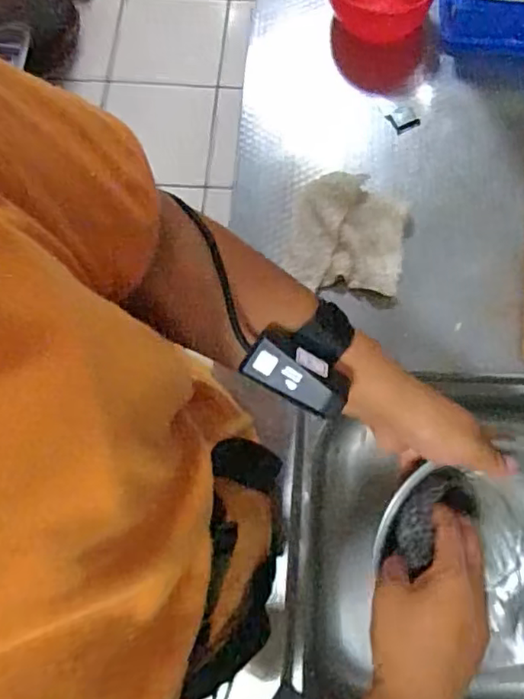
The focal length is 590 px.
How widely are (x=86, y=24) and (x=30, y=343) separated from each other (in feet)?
5.796

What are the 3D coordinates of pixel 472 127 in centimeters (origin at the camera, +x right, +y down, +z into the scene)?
(26.4, -27.9, 67.3)

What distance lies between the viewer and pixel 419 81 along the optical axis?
0.702m

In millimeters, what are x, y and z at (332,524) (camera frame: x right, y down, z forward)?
(91, 199, 739)

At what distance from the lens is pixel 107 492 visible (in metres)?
0.266

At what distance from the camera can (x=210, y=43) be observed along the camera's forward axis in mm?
1727

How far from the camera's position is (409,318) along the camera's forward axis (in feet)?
2.113

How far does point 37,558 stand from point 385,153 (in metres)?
0.583

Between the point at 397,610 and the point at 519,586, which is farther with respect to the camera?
the point at 519,586

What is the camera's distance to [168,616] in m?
0.333

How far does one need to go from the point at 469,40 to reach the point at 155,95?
3.745 feet

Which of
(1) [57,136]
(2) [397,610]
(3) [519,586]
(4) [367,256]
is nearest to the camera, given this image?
(1) [57,136]

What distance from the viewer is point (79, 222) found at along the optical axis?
304 mm

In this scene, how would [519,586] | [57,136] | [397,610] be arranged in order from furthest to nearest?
[519,586] → [397,610] → [57,136]

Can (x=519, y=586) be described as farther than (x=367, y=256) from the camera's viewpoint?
No

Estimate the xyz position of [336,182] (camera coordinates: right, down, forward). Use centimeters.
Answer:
(8.6, -19.1, 64.3)

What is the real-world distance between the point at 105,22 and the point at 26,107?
5.451 feet

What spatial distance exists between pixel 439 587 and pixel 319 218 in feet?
1.300

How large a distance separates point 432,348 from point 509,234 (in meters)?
0.164

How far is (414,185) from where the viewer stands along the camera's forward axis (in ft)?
2.175

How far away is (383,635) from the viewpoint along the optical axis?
0.399 meters

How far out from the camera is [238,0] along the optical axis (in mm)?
1696

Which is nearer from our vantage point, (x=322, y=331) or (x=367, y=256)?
(x=322, y=331)
